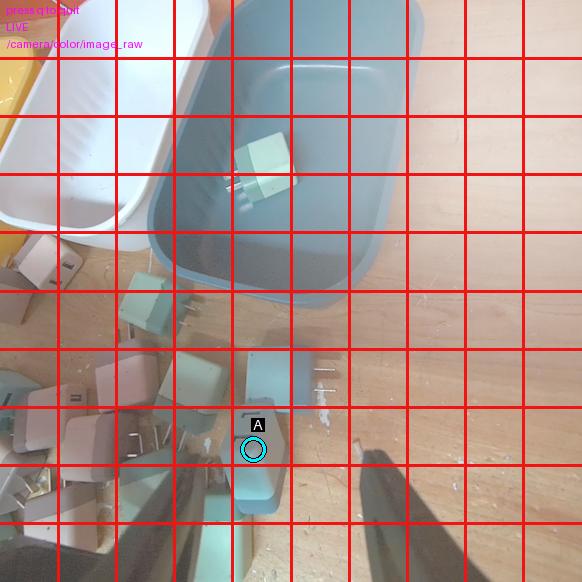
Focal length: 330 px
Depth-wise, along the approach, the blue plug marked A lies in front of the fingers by 2.5 in.
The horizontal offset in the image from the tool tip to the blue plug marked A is 0.6 in left.
